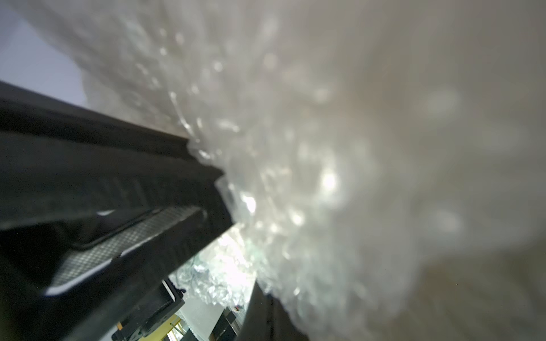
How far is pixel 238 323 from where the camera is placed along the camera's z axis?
1.600 feet

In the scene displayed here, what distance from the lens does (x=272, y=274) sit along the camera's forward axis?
77mm

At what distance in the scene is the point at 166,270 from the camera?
0.198 ft

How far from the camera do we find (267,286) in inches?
3.06

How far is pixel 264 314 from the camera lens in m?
0.064

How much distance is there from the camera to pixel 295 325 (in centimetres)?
6.1

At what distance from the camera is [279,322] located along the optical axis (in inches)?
2.43

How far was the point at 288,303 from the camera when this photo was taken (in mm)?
68

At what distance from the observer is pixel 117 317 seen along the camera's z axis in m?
0.057
